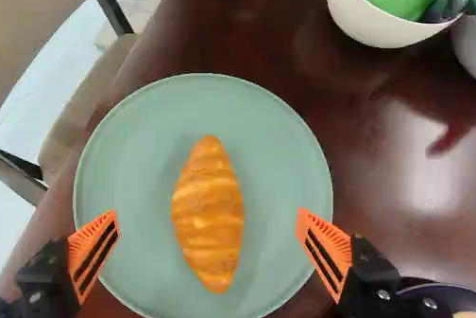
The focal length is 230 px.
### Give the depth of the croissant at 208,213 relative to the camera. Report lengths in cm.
It's 19.1 centimeters away.

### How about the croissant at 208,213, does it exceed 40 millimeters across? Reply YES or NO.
YES

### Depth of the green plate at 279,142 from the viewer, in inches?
The depth is 9.9 inches.

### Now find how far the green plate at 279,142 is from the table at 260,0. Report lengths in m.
Around 0.226 meters, point to point.

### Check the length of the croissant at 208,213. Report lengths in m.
Looks like 0.142 meters.

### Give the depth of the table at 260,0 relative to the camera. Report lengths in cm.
I'd say 32.3 centimeters.

